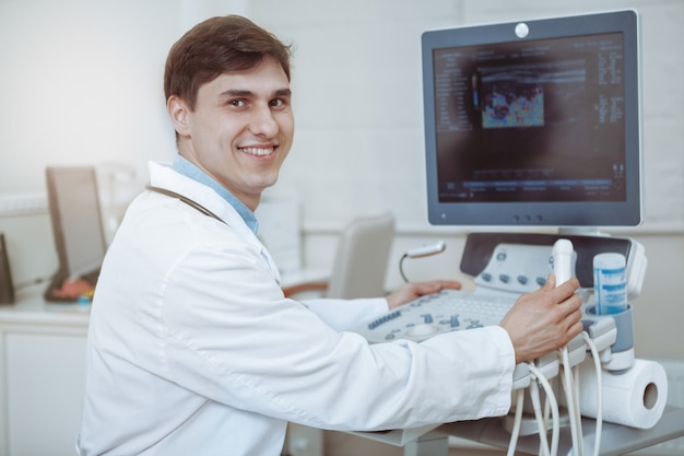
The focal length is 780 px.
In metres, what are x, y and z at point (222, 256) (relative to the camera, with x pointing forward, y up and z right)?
(1.16, -0.04, -0.18)

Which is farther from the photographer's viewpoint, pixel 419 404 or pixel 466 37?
pixel 466 37

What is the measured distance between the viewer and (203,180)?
139 centimetres

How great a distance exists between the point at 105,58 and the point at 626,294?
2567 millimetres

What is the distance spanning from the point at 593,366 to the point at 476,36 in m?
0.70

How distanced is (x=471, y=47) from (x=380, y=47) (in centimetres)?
175

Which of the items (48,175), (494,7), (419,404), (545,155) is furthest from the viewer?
(494,7)

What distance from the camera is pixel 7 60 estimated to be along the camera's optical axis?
3318 millimetres

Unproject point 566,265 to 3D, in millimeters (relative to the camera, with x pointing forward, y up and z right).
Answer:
(1350, -64, 387)

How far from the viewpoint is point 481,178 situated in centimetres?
166

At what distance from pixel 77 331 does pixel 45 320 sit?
0.36ft

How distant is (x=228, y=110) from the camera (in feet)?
4.49

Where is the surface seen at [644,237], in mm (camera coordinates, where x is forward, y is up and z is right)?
(3023, -38, 1167)

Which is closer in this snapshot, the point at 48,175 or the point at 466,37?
the point at 466,37

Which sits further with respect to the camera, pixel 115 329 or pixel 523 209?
pixel 523 209

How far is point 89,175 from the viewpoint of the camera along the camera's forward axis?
2811 millimetres

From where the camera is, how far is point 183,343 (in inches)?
45.4

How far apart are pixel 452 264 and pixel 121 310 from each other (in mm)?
2221

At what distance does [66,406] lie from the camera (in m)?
2.41

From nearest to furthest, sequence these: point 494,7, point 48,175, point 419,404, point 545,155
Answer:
point 419,404
point 545,155
point 48,175
point 494,7

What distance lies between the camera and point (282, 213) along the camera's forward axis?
10.8 ft

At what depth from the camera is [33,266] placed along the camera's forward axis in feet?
9.30

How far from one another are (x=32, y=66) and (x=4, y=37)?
0.55 feet
